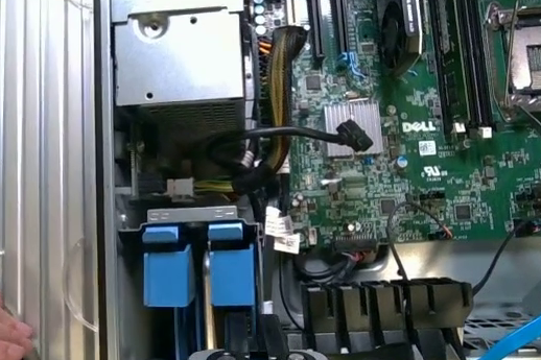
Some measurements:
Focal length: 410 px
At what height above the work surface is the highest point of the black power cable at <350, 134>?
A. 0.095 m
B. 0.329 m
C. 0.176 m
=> A
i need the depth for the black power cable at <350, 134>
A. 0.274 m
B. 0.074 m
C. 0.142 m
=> A
